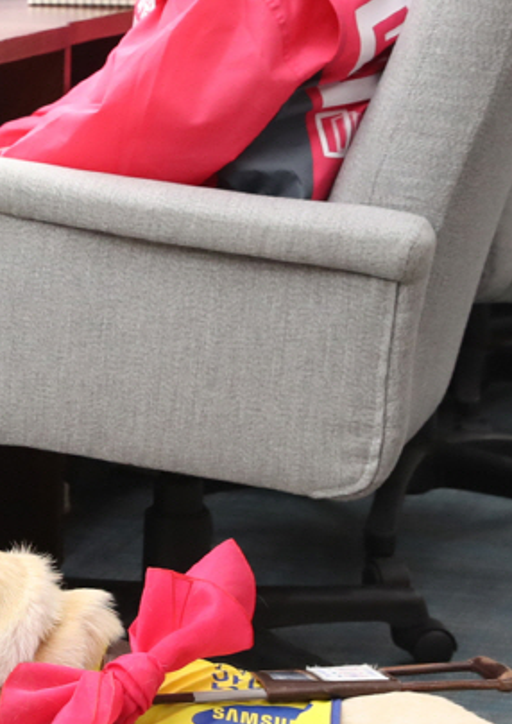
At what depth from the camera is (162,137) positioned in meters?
1.69

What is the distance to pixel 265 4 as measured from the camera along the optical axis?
1.66m

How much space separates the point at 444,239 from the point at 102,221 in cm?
35

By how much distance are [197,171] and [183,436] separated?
276 millimetres

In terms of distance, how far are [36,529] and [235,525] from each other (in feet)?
1.68

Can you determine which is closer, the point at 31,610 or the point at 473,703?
the point at 31,610

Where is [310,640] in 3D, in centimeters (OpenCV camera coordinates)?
(7, 36, 218)

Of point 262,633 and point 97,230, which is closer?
point 97,230

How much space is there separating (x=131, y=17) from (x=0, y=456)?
0.80 metres

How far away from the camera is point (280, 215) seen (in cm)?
164

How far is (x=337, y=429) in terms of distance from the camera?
1.68 m

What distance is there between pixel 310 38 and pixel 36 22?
72cm

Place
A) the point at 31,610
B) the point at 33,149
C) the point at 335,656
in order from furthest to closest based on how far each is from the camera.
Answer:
the point at 335,656, the point at 33,149, the point at 31,610

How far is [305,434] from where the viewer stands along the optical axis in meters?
1.69

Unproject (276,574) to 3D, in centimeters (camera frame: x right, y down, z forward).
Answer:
(3, 30, 241)

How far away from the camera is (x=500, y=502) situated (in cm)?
283

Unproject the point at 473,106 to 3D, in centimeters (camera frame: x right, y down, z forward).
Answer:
(21, -25, 165)

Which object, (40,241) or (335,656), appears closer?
(40,241)

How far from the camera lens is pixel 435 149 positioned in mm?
1665

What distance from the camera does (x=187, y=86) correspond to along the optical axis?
5.45 feet

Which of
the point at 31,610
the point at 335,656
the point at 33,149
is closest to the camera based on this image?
the point at 31,610

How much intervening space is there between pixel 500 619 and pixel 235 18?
1.01 m

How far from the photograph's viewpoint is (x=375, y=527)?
7.49 feet
